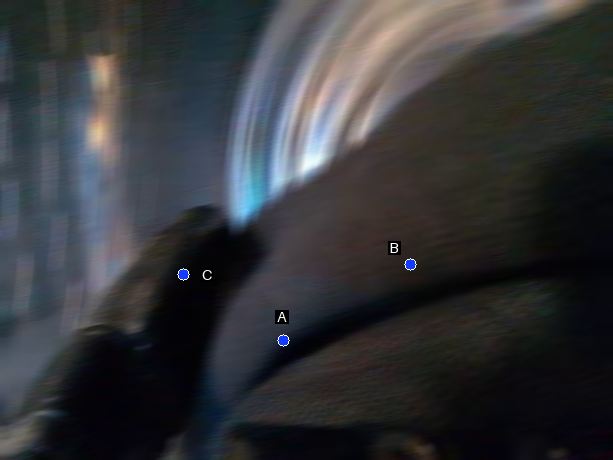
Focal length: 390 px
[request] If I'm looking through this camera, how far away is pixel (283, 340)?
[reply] 0.062 m
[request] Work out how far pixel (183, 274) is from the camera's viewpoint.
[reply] 0.069 m
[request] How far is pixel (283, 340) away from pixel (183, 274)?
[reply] 0.022 m
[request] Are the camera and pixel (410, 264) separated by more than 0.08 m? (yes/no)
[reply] no
